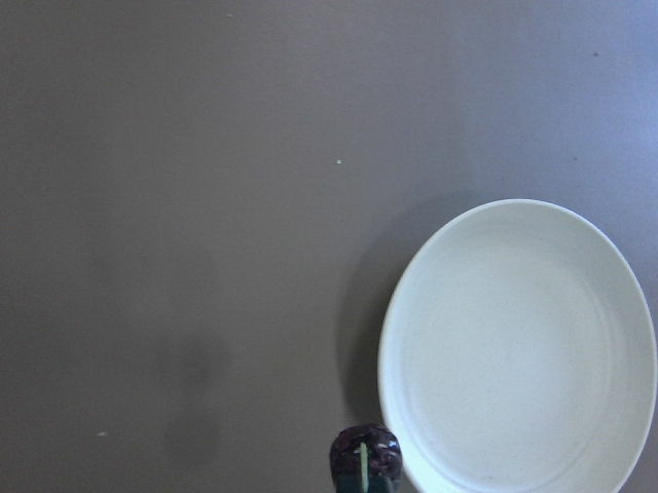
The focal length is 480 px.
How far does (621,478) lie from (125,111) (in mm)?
375

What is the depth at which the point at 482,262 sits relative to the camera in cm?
31.1

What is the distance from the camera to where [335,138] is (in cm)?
29.7

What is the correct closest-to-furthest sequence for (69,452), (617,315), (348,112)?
(69,452), (348,112), (617,315)

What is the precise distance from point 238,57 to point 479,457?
28.4 centimetres

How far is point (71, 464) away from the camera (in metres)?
0.231

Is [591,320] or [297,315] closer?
[297,315]

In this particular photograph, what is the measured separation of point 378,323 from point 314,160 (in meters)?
0.106

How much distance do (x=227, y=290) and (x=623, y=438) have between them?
27.4 centimetres

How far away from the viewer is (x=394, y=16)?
32.2 cm

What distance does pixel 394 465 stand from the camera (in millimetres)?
148

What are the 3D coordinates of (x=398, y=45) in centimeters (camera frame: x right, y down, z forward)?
(4.6, -13.6, 32.0)

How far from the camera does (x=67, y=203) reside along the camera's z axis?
24.7 cm

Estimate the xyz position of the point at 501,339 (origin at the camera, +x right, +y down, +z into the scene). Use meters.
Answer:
(0.111, 0.059, 0.310)

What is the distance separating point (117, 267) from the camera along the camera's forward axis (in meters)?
0.250

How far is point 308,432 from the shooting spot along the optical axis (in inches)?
10.58

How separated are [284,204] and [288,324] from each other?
0.070 m

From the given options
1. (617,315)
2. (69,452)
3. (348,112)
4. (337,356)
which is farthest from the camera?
(617,315)

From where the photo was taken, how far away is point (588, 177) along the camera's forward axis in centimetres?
35.6

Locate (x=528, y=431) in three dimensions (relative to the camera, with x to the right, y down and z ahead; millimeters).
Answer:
(128, 118, 307)

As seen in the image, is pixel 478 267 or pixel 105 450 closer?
pixel 105 450

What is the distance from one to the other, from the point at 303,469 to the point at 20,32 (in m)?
0.280

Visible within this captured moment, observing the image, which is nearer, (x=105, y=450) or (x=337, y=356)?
(x=105, y=450)
